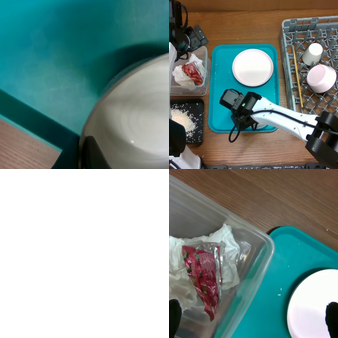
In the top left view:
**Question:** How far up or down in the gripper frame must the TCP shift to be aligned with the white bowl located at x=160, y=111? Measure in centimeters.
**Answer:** up 0.8 centimeters

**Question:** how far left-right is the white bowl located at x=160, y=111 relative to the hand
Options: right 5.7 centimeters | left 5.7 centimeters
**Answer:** right 5.7 centimeters

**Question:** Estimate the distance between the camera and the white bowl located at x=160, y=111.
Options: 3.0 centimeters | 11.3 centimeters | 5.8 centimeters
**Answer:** 11.3 centimeters

